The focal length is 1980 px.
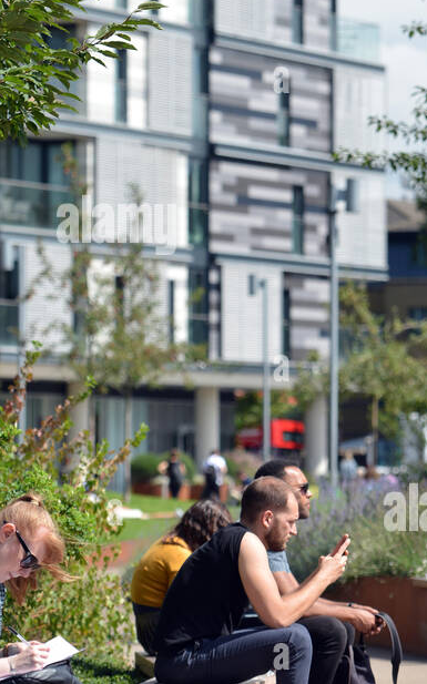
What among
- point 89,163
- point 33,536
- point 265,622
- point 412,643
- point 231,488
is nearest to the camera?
point 33,536

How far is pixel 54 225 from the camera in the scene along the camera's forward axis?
4858cm

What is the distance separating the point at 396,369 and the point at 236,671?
41921mm

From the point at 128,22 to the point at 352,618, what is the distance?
3.23 m

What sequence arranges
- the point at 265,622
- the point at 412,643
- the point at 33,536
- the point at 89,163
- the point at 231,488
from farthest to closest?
the point at 89,163 > the point at 231,488 > the point at 412,643 > the point at 265,622 > the point at 33,536

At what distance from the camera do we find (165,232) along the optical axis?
172 feet

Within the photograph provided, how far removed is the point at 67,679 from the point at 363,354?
148 ft

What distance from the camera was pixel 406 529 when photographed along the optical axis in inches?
662

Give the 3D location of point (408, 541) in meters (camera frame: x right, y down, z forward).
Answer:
(1.61, 1.65, 16.54)

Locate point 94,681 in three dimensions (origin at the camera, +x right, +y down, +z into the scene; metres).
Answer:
(-0.66, 1.87, 10.95)

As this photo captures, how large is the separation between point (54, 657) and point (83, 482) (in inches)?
186

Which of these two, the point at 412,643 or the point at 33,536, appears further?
the point at 412,643

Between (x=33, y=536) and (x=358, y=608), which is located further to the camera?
(x=358, y=608)

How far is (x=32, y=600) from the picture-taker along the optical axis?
36.7 ft

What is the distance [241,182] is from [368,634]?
150 feet

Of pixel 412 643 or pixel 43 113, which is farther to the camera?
pixel 412 643

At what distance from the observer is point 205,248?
5484 centimetres

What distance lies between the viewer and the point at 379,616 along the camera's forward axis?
10.4 m

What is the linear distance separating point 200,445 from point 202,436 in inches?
14.1

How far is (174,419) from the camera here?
5956 cm

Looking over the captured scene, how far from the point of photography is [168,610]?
31.1 ft

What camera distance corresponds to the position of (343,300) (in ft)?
182

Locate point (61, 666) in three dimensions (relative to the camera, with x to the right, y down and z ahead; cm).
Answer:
(-57, 122, 742)
